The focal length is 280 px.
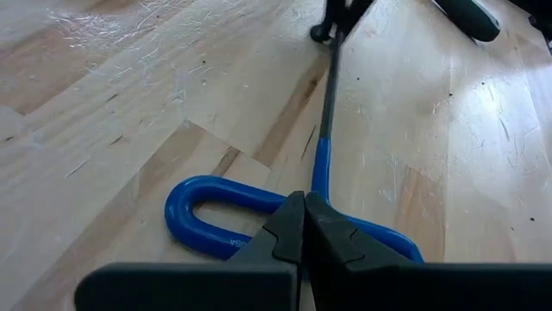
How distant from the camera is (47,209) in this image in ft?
0.318

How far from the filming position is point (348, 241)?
0.067 m

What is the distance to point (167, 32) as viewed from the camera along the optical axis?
0.150m

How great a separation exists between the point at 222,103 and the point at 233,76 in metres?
0.020

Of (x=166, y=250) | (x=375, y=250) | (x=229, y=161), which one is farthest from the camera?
(x=229, y=161)

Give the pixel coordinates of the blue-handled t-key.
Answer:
(258, 215)

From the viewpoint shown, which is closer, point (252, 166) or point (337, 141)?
point (252, 166)

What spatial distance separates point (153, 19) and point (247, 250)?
14.3 cm

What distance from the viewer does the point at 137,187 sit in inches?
4.24

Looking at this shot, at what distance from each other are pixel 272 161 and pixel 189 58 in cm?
7.2

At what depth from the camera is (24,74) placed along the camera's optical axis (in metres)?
0.116

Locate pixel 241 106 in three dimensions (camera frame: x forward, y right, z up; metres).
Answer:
(0.142, -0.019, 0.026)

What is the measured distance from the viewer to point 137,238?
3.94 inches

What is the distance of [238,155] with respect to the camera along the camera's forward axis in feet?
0.417

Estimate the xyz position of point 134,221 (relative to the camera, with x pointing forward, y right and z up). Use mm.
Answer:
(102, -53, -23)

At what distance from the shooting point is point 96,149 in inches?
4.37

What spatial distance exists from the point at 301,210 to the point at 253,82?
89 mm

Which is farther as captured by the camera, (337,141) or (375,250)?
(337,141)
